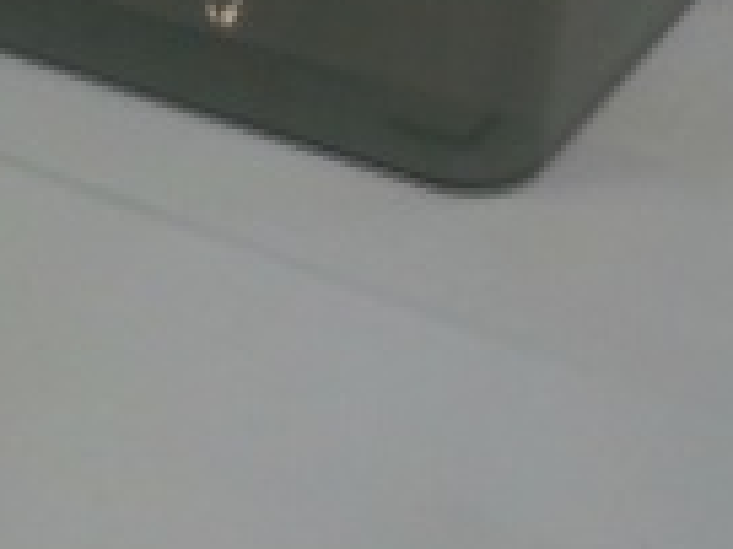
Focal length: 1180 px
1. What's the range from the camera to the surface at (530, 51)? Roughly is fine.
Roughly 26cm from the viewpoint.
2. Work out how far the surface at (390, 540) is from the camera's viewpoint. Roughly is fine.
That's 19cm.
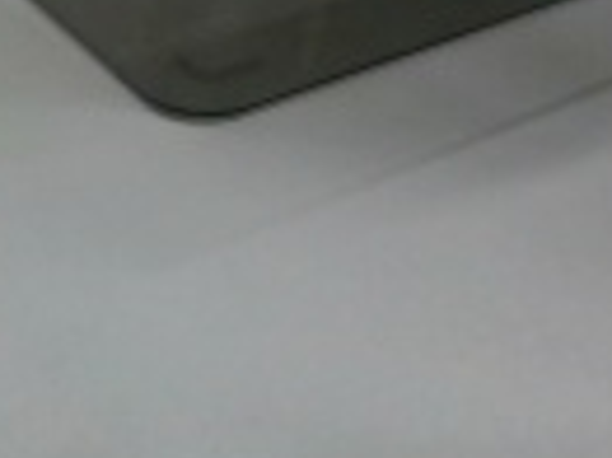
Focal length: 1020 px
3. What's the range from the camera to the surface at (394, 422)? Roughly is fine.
Roughly 21cm from the viewpoint.
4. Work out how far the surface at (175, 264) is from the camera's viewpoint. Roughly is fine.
That's 24cm.
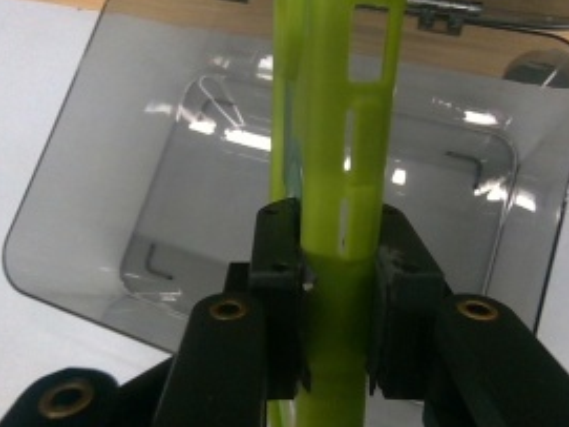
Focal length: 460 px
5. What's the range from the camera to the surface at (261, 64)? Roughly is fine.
Roughly 32cm from the viewpoint.
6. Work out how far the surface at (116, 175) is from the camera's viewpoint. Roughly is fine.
That's 28cm.
